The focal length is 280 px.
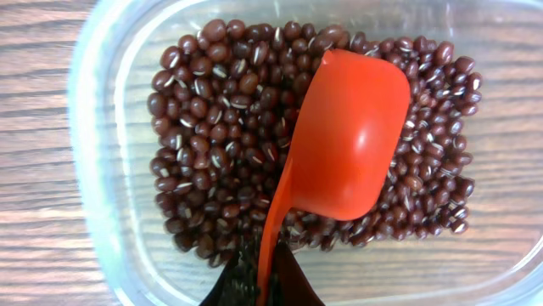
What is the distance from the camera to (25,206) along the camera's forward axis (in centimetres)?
14.2

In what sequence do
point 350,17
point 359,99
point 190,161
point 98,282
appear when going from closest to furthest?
1. point 359,99
2. point 190,161
3. point 350,17
4. point 98,282

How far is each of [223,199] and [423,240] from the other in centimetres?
13.1

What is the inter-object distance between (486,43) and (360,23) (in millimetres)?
70

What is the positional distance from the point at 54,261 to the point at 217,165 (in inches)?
4.60

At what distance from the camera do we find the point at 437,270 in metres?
0.176

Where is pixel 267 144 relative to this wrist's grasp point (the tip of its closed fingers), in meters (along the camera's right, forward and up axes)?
(0.000, 0.022, 0.038)

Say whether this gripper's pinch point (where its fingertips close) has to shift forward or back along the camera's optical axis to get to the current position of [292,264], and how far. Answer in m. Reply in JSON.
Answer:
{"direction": "back", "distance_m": 0.022}

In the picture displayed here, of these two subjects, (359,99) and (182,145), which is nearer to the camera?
(359,99)

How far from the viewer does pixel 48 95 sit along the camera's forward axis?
13.1 centimetres

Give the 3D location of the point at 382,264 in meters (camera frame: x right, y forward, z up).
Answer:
(0.070, 0.171, -0.070)

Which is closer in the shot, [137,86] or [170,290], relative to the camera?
[137,86]

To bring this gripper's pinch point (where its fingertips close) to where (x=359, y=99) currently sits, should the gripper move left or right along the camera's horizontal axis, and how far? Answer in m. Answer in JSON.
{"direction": "right", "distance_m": 0.030}

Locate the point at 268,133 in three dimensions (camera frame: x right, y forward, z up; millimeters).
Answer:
(0, 117, 8)

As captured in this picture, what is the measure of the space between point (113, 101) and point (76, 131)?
2.4 cm

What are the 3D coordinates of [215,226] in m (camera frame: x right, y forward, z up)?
(-0.023, 0.120, -0.032)

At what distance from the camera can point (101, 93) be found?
13.3 cm

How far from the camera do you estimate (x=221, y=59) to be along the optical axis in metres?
0.115

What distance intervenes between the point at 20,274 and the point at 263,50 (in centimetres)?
17.7

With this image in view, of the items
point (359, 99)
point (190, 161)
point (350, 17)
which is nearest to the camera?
point (359, 99)

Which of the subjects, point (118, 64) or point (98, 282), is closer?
point (118, 64)

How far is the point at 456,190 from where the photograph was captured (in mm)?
126

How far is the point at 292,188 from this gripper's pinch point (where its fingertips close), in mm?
24

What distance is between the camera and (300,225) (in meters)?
0.122

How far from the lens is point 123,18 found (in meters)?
0.125

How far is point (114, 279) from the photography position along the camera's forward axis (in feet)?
0.513

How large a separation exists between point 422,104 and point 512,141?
0.271 feet
